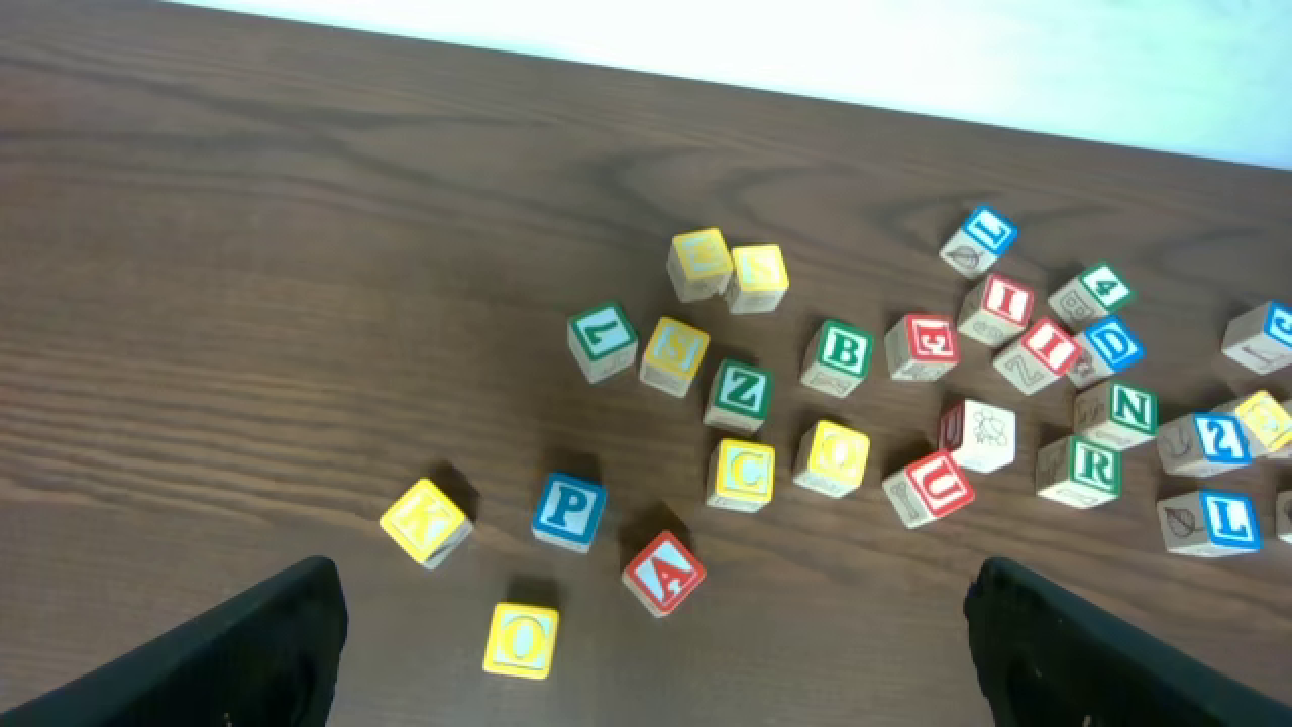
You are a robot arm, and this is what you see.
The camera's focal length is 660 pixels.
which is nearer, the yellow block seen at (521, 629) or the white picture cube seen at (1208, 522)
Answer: The yellow block
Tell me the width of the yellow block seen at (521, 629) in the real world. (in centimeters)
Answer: About 3.0 cm
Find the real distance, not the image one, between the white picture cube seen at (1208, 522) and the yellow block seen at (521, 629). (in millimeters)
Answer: About 372 mm
